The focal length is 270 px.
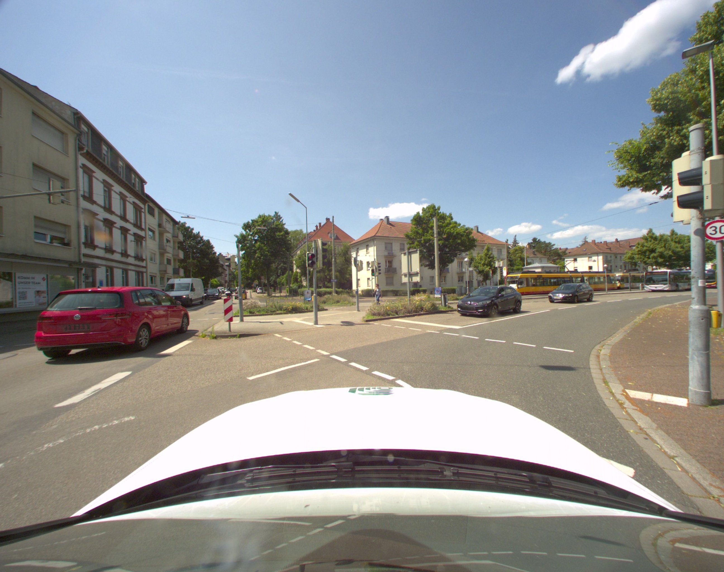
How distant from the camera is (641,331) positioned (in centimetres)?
786

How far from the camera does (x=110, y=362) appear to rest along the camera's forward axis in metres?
5.55

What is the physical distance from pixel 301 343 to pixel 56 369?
4666 mm

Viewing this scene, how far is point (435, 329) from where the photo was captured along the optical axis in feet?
30.4

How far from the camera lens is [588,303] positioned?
1928 centimetres

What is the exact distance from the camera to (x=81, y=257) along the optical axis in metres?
18.5

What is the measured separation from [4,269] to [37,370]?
14112mm

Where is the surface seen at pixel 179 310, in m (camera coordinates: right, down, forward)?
(-6.14, 0.83, 8.85)

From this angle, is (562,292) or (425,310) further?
(562,292)

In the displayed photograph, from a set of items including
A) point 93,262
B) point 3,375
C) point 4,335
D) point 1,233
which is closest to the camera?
point 3,375

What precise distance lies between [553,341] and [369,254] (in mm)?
41085

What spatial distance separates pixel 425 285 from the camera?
49.8 meters

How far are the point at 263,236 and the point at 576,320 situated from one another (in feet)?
135

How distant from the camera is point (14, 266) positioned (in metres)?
13.7

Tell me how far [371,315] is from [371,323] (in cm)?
151

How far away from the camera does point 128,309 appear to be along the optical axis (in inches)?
242

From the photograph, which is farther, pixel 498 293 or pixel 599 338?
pixel 498 293

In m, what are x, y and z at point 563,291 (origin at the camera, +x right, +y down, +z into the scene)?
(15.08, 0.55, 20.83)

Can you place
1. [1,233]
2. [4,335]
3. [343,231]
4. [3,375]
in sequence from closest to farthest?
[3,375] → [4,335] → [1,233] → [343,231]

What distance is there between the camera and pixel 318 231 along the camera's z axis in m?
60.4

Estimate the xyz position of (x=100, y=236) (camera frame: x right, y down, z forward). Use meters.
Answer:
(-20.90, -3.66, 21.23)

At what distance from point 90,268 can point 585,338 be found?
26.6 metres

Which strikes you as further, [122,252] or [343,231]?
[343,231]
